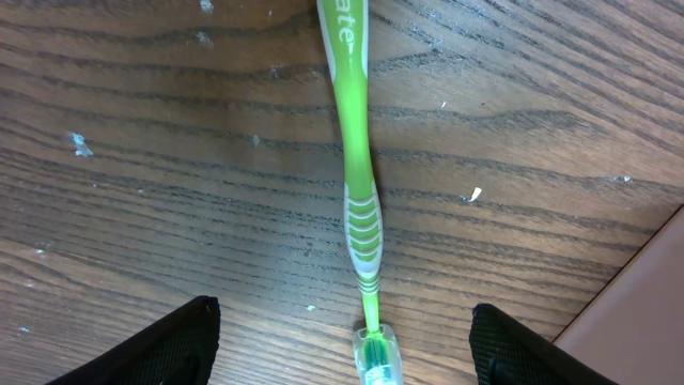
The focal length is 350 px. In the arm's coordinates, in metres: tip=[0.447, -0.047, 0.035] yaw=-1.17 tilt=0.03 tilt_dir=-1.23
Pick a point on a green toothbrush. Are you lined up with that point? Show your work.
Green toothbrush: at (367, 242)
Going straight down, the gripper lands at: (338, 232)
Gap right in the picture ≈ 0.011 m
Gap up in the picture ≈ 0.000 m
Picture right, in the arm's axes = (cos(yaw), sin(yaw)) = (cos(-1.17), sin(-1.17)) = (0.390, -0.921)
Picture up, in the arm's axes = (-sin(yaw), cos(yaw)) = (0.921, 0.390)
Move = gap right × picture right + gap up × picture up = 0.011 × (0.390, -0.921) + 0.000 × (0.921, 0.390) = (0.004, -0.010) m
New position = tip + move = (0.447, -0.047) + (0.004, -0.010) = (0.451, -0.057) m
Length of the move = √(0.004² + (-0.010)²) = 0.011 m
Lined up (within 0.02 m)? 0.011 < 0.02, so yes
